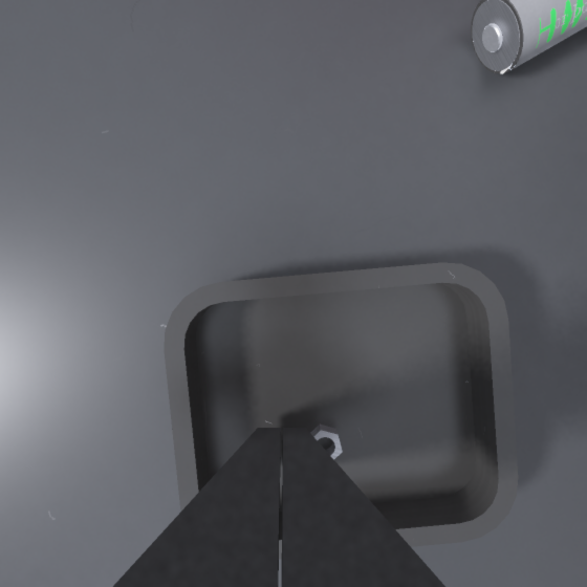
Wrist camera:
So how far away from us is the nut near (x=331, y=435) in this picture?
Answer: 117 mm
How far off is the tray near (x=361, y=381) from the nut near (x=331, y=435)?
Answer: 19 mm
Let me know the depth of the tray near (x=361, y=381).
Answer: 121 mm
